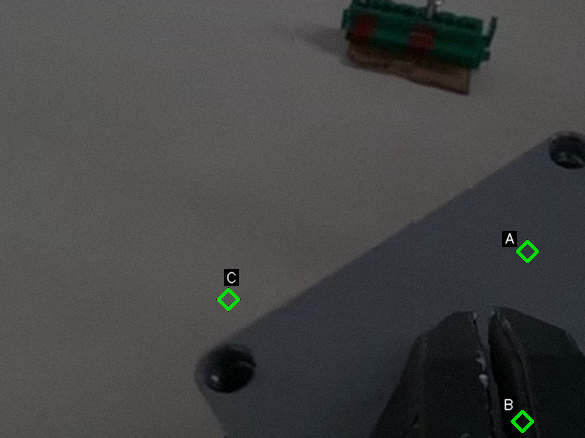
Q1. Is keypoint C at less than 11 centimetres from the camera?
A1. No.

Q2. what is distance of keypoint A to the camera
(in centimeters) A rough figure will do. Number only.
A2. 12

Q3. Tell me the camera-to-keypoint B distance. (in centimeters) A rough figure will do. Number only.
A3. 7

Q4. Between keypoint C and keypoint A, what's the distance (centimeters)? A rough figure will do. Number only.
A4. 9

